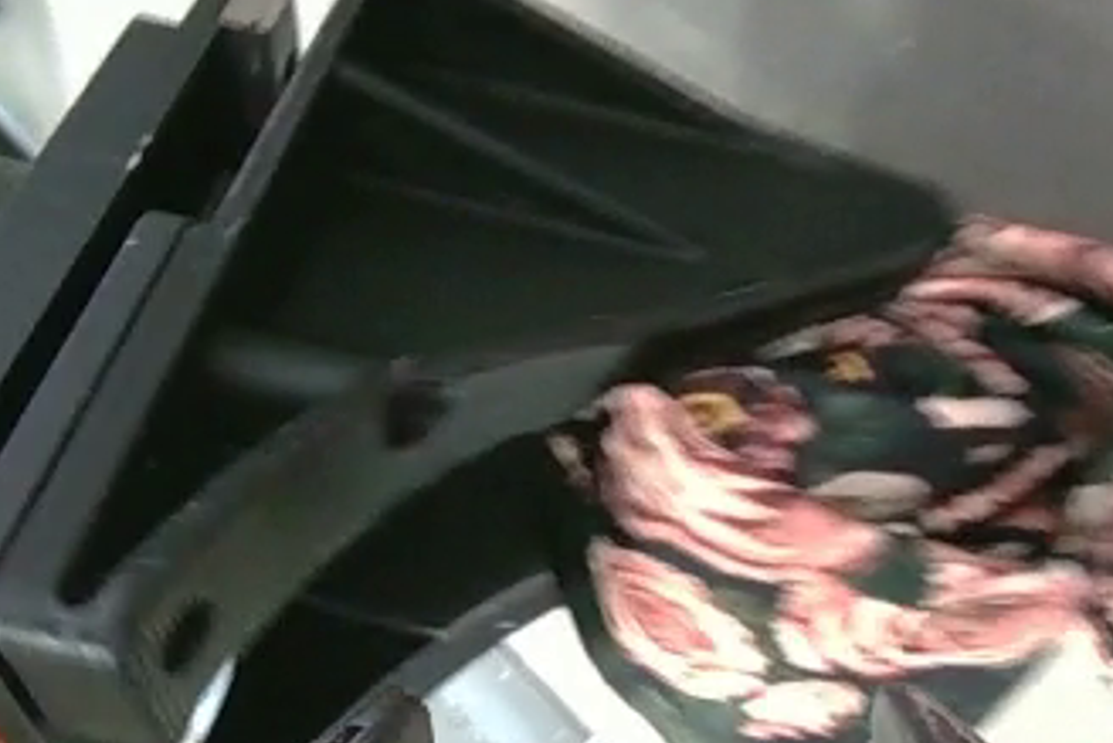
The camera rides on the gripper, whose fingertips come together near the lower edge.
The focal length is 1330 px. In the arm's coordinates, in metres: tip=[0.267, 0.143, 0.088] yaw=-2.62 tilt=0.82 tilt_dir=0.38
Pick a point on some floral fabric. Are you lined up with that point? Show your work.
Floral fabric: at (968, 480)
Going straight down, the gripper lands at: (742, 647)
Error right in the picture ≈ 0.009 m
Error up in the picture ≈ 0.016 m
Picture right, in the arm's axes = (cos(yaw), sin(yaw)) = (cos(-2.62), sin(-2.62)) = (-0.867, -0.498)
Picture up, in the arm's axes = (-sin(yaw), cos(yaw)) = (0.498, -0.867)
Move = error right · picture right + error up · picture up = 0.009 · (-0.867, -0.498) + 0.016 · (0.498, -0.867) = (0.000, -0.018) m
Goal = tip + move = (0.267, 0.143) + (0.000, -0.018) = (0.267, 0.125) m
Length of the move = √(0.000² + (-0.018)²) = 0.018 m
Lined up (within 0.02 m)? 0.018 < 0.02, so yes
